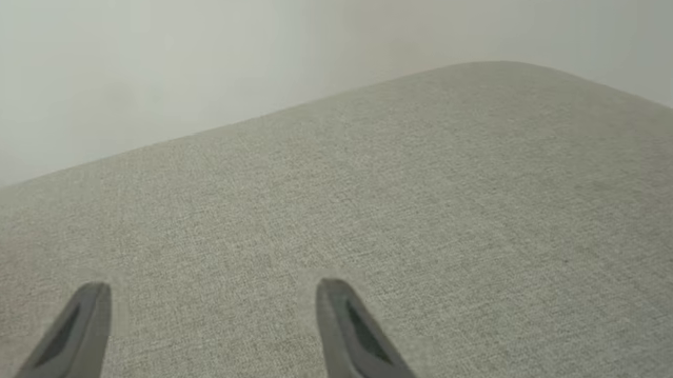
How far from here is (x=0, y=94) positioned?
0.486m

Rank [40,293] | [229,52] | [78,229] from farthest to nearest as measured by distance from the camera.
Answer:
[229,52] > [78,229] > [40,293]

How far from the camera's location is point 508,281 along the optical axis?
21.4cm

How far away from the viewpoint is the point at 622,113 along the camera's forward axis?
1.161 feet

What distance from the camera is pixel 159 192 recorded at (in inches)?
11.98

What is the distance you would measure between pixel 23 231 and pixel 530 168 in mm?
280

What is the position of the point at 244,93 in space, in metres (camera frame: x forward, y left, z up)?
(0.579, 0.100, 0.104)

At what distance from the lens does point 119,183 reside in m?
0.326

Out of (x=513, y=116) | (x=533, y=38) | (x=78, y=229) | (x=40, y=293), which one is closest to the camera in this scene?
(x=40, y=293)

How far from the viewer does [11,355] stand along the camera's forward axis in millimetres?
182

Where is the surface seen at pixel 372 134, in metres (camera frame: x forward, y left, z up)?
(0.349, -0.022, 0.033)

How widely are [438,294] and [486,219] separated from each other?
0.057 metres

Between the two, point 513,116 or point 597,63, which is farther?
point 597,63

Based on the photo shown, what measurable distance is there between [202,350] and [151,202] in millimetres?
133

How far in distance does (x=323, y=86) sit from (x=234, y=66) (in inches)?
4.08

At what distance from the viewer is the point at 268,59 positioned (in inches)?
22.61

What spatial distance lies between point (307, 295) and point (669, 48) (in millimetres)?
703

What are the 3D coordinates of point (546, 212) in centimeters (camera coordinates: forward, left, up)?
(25.4, -9.3, -1.2)

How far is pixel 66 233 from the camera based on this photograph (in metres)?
0.267

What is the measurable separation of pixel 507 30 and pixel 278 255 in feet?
1.689

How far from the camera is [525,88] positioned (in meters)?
0.406

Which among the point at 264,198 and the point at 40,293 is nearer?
the point at 40,293
